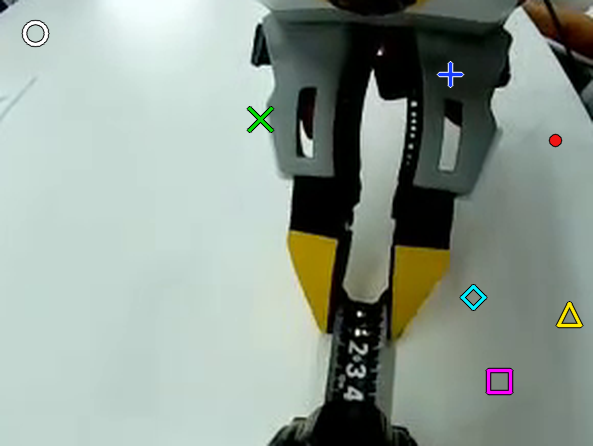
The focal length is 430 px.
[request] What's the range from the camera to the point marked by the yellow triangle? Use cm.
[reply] 19.0 cm
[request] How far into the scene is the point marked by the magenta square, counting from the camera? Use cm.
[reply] 17.3 cm
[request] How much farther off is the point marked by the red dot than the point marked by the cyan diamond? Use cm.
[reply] 7.4 cm
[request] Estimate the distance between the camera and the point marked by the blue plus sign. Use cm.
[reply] 14.2 cm
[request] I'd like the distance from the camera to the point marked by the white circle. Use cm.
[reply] 61.8 cm
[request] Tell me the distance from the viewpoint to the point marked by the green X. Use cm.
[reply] 31.3 cm
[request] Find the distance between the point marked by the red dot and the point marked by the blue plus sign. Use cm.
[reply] 19.1 cm
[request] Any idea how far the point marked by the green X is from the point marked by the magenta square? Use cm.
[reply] 23.6 cm
